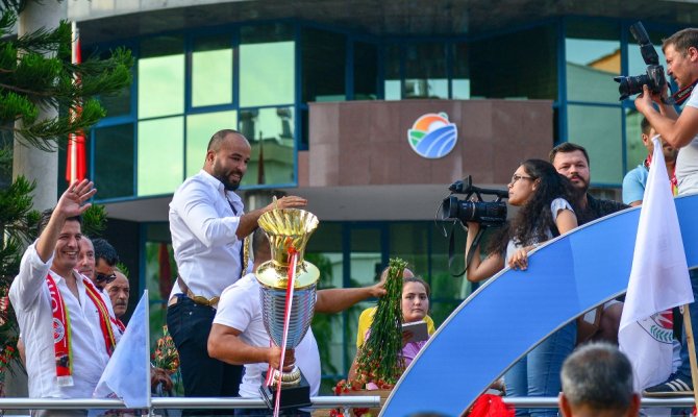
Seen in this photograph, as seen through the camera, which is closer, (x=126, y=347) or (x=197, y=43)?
(x=126, y=347)

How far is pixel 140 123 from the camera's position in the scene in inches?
1658

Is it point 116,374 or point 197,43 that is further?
point 197,43

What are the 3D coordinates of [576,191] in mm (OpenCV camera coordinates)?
(1127, -85, 12625)

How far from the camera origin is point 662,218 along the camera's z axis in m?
10.7

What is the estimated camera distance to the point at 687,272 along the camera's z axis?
35.2ft

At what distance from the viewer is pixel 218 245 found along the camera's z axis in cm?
1290

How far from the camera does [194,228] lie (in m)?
12.9

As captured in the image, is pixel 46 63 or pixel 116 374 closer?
pixel 116 374

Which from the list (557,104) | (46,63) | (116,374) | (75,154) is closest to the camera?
(116,374)

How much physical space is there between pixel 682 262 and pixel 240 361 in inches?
81.5

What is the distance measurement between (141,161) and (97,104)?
21.8m

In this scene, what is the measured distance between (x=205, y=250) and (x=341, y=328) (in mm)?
28223

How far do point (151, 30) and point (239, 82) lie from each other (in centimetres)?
229

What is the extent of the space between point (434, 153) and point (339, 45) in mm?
4114

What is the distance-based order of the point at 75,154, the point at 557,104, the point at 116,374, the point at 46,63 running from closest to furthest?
the point at 116,374 → the point at 46,63 → the point at 75,154 → the point at 557,104

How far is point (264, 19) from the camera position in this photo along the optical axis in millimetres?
40751

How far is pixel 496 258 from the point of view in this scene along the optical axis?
1254cm

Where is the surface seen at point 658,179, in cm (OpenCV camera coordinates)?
(130, -12, 1069)

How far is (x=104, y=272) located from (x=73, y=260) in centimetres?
310

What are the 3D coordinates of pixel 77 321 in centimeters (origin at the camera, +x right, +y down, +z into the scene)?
(-131, 55, 1231)

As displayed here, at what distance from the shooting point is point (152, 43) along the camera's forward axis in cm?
4236

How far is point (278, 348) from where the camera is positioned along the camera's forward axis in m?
10.8
